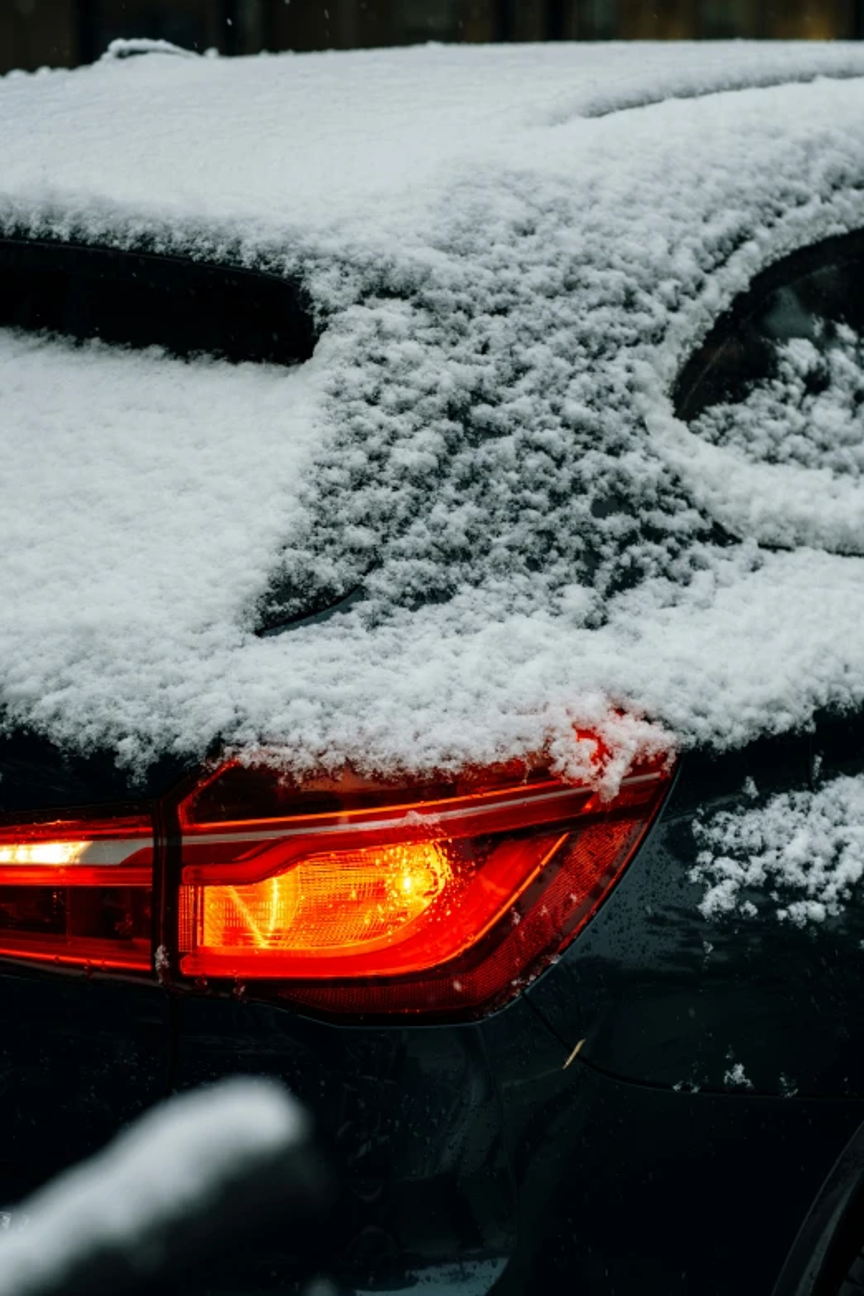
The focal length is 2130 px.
Along its longest axis, the clear light lens section seen at x=328, y=902 measures 0.19m.
The straight-line distance between the clear light lens section seen at x=328, y=902 and the red tail light lens seen at x=398, y=883 is 0.05m.
The clear light lens section seen at x=328, y=902 is at a depth of 1.61m.
